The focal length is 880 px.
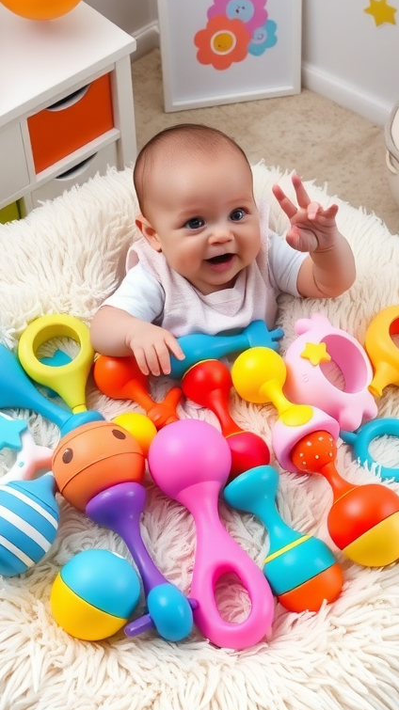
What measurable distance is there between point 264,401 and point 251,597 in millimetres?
275

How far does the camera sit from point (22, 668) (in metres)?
0.89

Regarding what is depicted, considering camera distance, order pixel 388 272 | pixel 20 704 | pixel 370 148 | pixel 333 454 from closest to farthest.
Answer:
pixel 20 704 < pixel 333 454 < pixel 388 272 < pixel 370 148

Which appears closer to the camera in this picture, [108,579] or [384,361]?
[108,579]

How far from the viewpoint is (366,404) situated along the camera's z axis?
1.10 metres

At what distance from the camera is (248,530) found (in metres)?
1.05

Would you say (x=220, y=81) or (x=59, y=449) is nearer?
(x=59, y=449)

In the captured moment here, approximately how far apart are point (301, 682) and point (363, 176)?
114 cm

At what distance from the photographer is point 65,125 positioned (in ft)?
4.79

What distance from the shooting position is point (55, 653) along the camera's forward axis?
898mm

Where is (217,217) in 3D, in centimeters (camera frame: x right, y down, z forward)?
(2, -17, 110)

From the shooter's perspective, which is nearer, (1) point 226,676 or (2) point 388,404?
(1) point 226,676

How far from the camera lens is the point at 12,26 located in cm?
146

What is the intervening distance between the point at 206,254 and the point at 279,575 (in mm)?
403

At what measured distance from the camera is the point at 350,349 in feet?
3.73

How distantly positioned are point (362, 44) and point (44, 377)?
3.46 feet

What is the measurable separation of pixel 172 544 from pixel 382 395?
13.4 inches

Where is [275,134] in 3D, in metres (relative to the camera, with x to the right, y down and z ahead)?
(0.16, -0.46, 1.84)

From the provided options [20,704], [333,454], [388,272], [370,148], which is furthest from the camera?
[370,148]

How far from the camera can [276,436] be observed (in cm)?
105

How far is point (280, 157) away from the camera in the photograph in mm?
1801

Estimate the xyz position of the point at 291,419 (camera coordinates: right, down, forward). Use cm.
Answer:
(11, 8, 103)

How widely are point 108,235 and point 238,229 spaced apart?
0.25 metres
